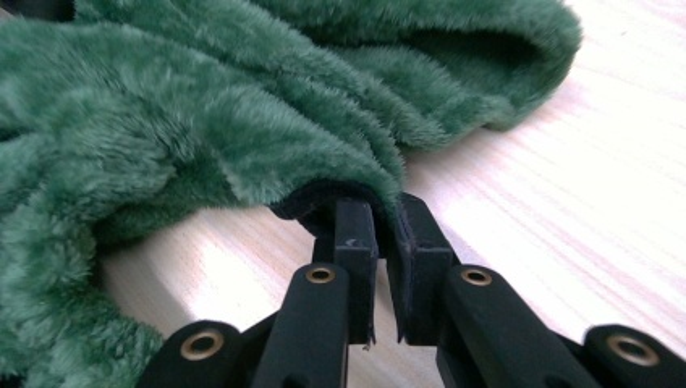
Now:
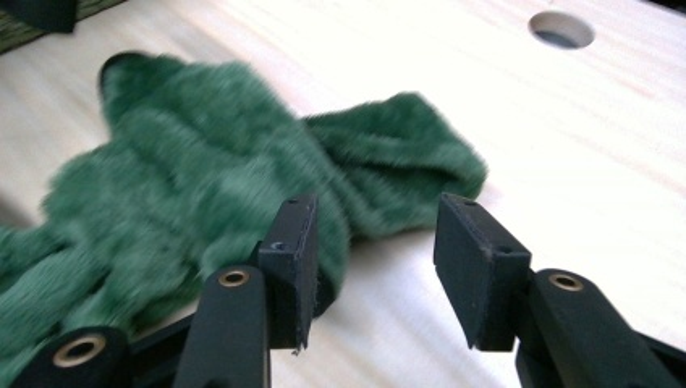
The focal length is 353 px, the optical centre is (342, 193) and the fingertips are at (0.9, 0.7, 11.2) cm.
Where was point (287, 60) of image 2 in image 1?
out of view
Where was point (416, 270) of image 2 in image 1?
[480, 182]
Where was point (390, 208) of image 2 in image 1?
[448, 107]
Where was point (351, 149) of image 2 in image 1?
[385, 9]
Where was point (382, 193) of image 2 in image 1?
[434, 83]
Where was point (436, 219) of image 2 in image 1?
[508, 114]
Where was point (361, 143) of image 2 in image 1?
[398, 0]
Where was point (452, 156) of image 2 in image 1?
[532, 10]
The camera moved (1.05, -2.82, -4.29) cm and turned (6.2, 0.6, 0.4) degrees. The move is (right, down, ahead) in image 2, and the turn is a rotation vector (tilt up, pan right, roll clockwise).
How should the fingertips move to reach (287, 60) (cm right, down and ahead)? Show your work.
Match in image 1: out of view, so can't triangulate
Depth ≈ 26.3 cm
Right of the camera = (x - centre x) × depth / focal length = (287 - 342) × 26.3 / 353 = -4.1 cm
Down from the camera = (y - centre y) × depth / focal length = (60 - 193) × 26.3 / 353 = -9.9 cm
Offset = (right, down, depth) - fingertips = (-4.1, -9.9, 26.3) - (0.9, 0.7, 11.2) = (-5.0, -10.6, 15.1) cm
Between the fingers? no
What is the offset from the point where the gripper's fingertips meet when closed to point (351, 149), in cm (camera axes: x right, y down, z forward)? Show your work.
Match in image 1: (385, 9)
Lens distortion: small
Without the rotation = (385, 9) rotated by (-6.2, -0.6, -0.4) degrees = (378, 55)
Disparity in y = 55 - 149 = -94 px
Pixels from centre = 55 - 193 = -138 px
Depth = (focal length × move down - pixels from centre × move ahead) / disparity = (353 × (-2.82) - (-138) × (-4.29)) / (-94) = (-995.46 - 592.02) / (-94) = -1587.48 / (-94) = 16.9 cm
Right of the camera = (x - centre x) × depth / focal length = (351 - 342) × 16.9 / 353 = 0.4 cm
Down from the camera = (y - centre y) × depth / focal length = (149 - 193) × 16.9 / 353 = -2.1 cm
Offset = (right, down, depth) - fingertips = (0.4, -2.1, 16.9) - (0.9, 0.7, 11.2) = (-0.5, -2.8, 5.7) cm
Between the fingers? no
